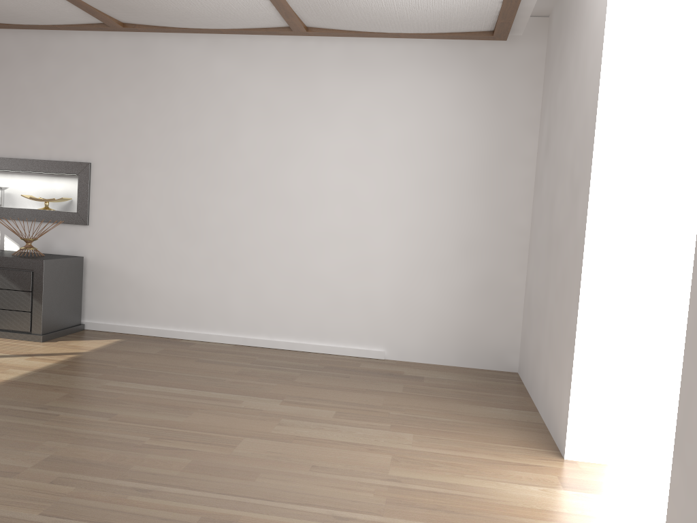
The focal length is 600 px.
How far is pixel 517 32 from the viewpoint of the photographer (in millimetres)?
4116

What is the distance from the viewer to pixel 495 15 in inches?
147

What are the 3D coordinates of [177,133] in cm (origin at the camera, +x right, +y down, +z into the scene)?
(-135, -102, 480)

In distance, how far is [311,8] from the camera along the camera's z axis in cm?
379

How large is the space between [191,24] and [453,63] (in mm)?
1905

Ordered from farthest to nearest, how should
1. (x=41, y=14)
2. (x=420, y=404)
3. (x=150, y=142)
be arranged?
1. (x=150, y=142)
2. (x=41, y=14)
3. (x=420, y=404)

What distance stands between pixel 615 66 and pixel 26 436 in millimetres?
3087

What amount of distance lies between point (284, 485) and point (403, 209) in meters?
2.63

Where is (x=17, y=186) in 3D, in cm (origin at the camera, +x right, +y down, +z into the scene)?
(-291, -65, 530)

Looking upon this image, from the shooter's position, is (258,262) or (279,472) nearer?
(279,472)

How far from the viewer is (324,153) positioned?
4.63m

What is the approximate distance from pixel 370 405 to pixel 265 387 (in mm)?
669

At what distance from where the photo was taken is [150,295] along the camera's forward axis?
4.91m

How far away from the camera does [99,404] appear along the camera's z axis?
3.15m

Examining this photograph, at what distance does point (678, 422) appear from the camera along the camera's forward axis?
1587 millimetres

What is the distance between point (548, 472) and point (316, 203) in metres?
2.67

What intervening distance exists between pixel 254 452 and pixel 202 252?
8.09 feet

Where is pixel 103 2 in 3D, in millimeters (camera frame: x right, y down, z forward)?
(-1596, -1685, 3927)

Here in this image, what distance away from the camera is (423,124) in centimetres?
450

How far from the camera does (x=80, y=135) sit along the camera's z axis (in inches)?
194

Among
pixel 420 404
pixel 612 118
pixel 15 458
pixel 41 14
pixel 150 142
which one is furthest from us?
pixel 150 142

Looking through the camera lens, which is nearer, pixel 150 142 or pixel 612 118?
pixel 612 118
